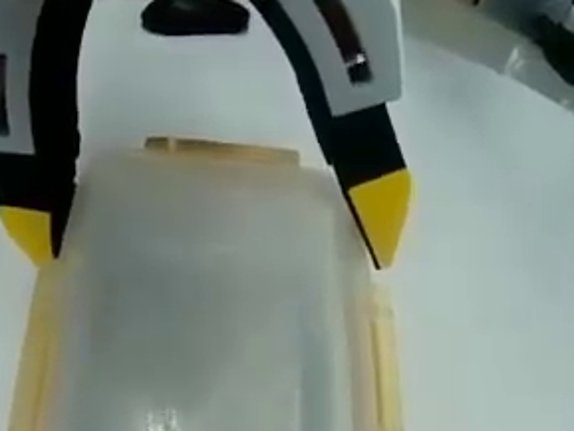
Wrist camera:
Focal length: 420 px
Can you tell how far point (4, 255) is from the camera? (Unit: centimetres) Estimated at 19.1 cm.
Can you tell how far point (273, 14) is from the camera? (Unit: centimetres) Estimated at 10.0 cm.
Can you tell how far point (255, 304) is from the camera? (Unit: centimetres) Estimated at 17.6 cm.
